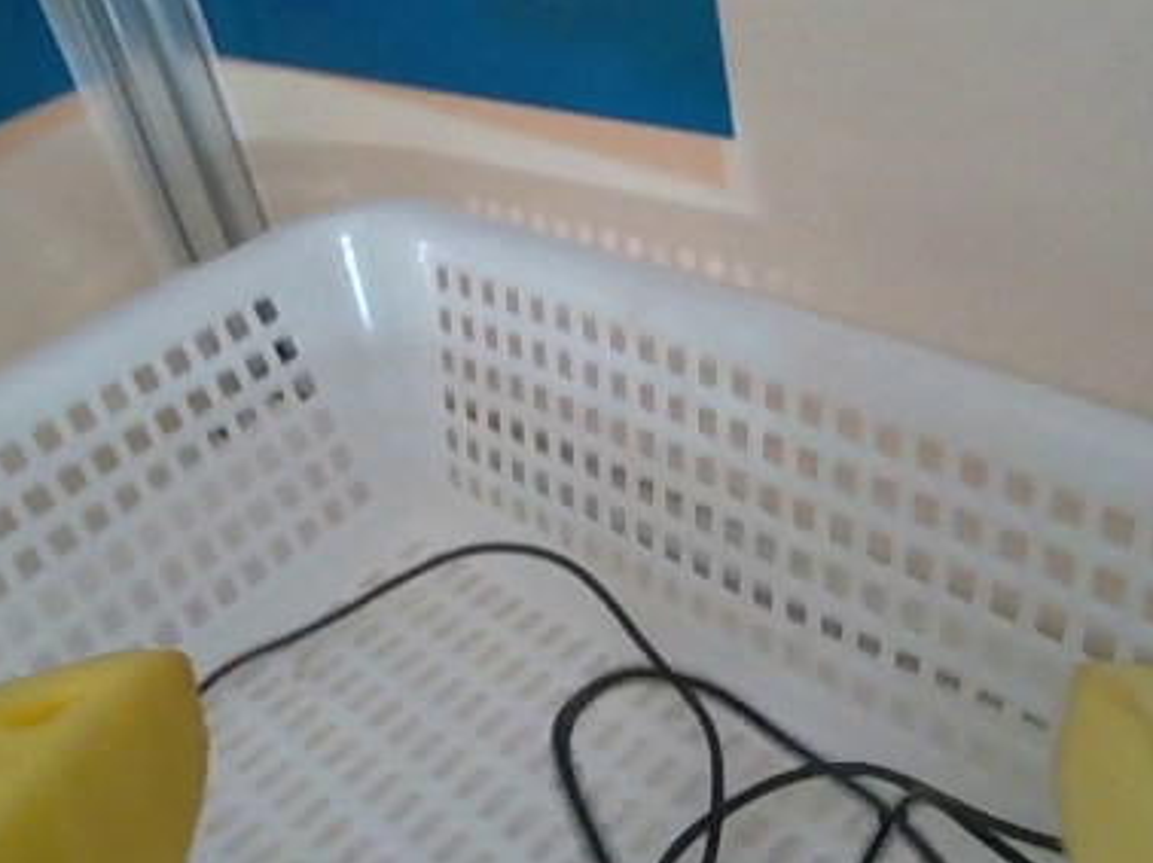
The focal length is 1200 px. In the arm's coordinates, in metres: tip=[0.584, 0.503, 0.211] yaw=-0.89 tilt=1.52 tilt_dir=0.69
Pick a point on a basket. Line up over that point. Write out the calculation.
Basket: pixel (861, 529)
Where the gripper would land: below the picture
Offset right in the picture ~ 0.036 m
Offset up in the picture ~ 0.152 m
Picture right, in the arm's axes = (cos(yaw), sin(yaw)) = (cos(-0.89), sin(-0.89)) = (0.629, -0.777)
Picture up, in the arm's axes = (-sin(yaw), cos(yaw)) = (0.777, 0.629)
Move = offset right * picture right + offset up * picture up = 0.036 * (0.629, -0.777) + 0.152 * (0.777, 0.629) = (0.141, 0.068) m
New position = tip + move = (0.584, 0.503) + (0.141, 0.068) = (0.725, 0.571) m
Length of the move = sqrt(0.141**2 + 0.068**2) = 0.157 m
Lined up already (within 0.02 m)? 0.157 >= 0.02, so no
